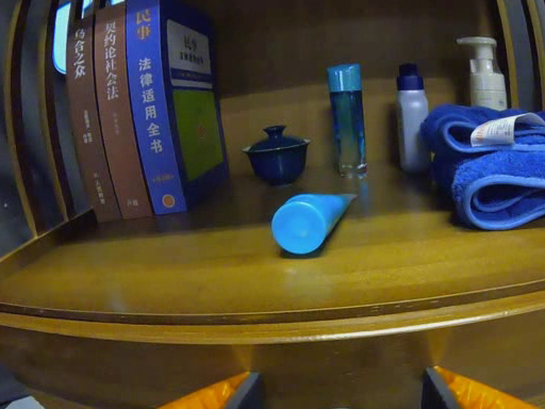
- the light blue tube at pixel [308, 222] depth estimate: 7 in
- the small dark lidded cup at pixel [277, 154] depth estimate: 14 in
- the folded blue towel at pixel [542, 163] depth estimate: 6 in
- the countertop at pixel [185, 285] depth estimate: 7 in
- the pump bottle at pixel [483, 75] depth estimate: 13 in
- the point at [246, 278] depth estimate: 7 in
